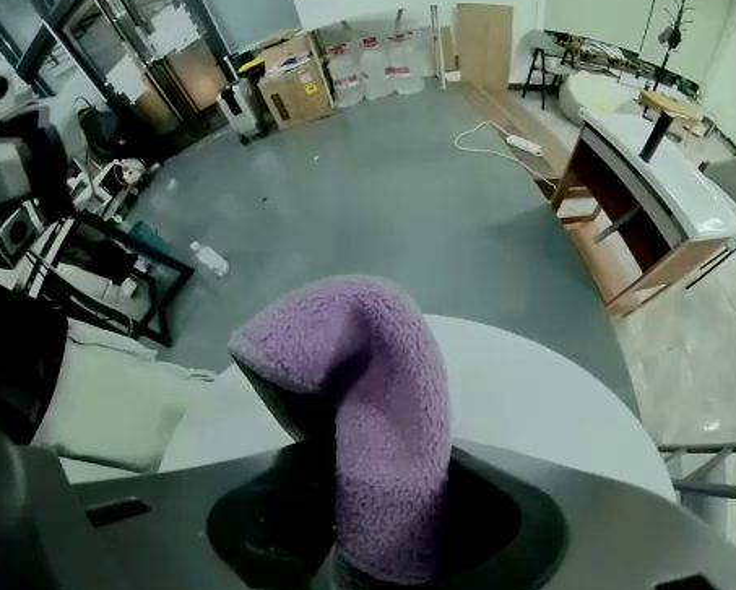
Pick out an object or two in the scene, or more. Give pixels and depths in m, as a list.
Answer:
- purple cloth (366, 402): 0.075 m
- round white table (554, 395): 0.135 m

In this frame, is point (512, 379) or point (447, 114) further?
point (447, 114)

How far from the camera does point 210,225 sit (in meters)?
1.582

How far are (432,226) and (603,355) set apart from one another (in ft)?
2.854

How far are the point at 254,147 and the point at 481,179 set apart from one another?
6.566 ft

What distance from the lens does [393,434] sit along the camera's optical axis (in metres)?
0.069

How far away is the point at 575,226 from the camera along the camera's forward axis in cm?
106.5

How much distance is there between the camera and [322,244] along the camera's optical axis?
119.6cm

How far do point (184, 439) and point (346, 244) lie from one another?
1.040 m

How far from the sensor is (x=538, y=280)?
2.732ft

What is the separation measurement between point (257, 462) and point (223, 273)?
1.446 m

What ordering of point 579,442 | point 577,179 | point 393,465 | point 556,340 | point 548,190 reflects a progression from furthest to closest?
point 548,190 > point 577,179 > point 556,340 > point 579,442 > point 393,465

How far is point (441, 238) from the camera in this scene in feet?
3.408

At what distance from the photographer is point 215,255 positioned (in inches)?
47.53

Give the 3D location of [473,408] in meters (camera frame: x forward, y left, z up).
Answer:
(0.148, -0.072, -0.078)

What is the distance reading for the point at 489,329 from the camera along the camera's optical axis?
0.563 feet

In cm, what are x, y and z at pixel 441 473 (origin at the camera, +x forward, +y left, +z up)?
(6.3, -2.2, -5.5)

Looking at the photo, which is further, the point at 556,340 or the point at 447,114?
the point at 447,114
